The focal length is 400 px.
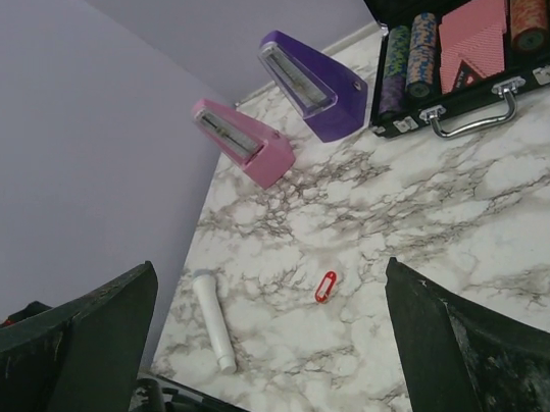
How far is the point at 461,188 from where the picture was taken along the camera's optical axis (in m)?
0.490

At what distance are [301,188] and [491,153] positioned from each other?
33.7 cm

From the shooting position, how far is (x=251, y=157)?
79.1 centimetres

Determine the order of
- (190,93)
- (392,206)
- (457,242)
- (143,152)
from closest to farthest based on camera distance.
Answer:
(457,242) → (392,206) → (143,152) → (190,93)

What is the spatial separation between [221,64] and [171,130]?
0.208m

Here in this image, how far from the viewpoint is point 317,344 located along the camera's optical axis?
55.1cm

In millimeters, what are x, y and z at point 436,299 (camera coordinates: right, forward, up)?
(43, 105, -25)

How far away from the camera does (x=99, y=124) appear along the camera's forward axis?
0.920m

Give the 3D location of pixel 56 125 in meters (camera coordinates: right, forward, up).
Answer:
(-0.462, 0.862, 0.169)

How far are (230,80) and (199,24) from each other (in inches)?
6.97

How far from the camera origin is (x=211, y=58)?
1.021 m

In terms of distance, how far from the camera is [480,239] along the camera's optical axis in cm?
44.4

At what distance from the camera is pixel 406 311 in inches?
4.87

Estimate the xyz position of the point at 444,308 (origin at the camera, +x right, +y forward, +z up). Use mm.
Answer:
(42, 98, -26)

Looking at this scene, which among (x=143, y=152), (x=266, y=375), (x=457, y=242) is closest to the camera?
(x=457, y=242)

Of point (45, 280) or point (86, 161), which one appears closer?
point (45, 280)

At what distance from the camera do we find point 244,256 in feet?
2.564

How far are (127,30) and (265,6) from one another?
382 mm

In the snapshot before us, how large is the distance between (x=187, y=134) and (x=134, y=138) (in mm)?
145

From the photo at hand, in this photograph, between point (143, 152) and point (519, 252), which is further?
point (143, 152)

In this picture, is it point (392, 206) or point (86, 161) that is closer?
point (392, 206)

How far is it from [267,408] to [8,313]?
0.533m

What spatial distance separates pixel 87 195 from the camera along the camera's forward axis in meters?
0.880
